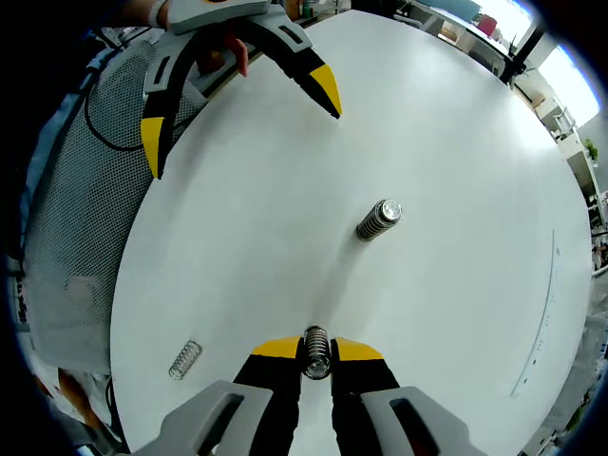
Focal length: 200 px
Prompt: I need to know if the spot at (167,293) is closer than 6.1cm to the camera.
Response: No.

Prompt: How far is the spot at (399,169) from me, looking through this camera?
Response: About 16.6cm.

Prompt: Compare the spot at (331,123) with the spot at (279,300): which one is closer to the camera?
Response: The spot at (279,300).

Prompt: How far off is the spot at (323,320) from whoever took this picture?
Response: About 14.7cm.

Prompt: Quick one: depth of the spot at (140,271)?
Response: About 15.3cm.

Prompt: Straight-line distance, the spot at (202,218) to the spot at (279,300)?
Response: About 9.9cm.

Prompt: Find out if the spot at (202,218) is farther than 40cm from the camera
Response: No.

